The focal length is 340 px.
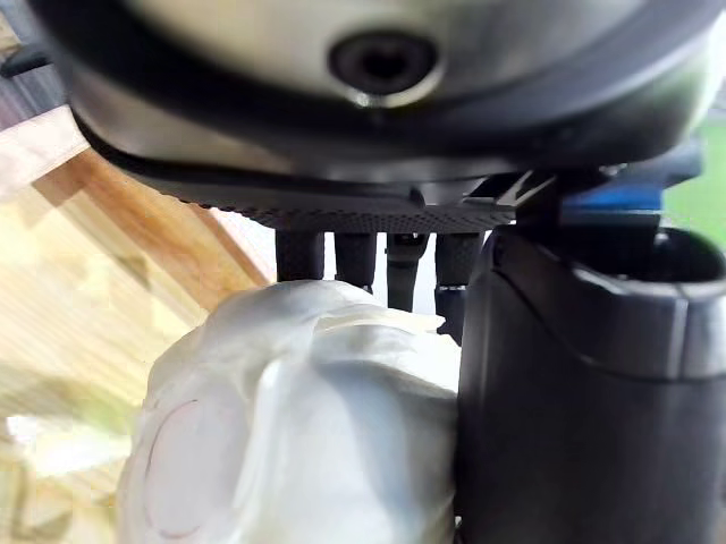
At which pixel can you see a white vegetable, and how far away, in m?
(307,430), 0.067 m

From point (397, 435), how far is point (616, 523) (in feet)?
0.117

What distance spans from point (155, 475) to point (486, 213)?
9.0cm

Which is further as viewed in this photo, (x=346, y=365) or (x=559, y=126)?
(x=346, y=365)

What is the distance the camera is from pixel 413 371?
0.249 feet

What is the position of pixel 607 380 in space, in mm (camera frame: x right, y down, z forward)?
(28, 11, 42)

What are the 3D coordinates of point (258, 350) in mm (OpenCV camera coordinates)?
(-28, 14, 79)

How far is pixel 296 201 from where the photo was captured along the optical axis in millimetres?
64

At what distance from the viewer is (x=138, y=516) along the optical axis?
0.234 ft

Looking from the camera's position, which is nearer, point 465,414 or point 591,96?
point 591,96

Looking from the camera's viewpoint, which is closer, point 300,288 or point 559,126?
point 559,126

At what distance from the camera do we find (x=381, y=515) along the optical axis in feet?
0.199

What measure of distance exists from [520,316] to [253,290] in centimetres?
7.8

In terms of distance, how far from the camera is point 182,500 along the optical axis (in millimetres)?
67

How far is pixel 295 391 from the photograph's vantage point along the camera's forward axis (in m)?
0.071

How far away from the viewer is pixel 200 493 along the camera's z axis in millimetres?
66

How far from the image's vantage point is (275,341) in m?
0.080
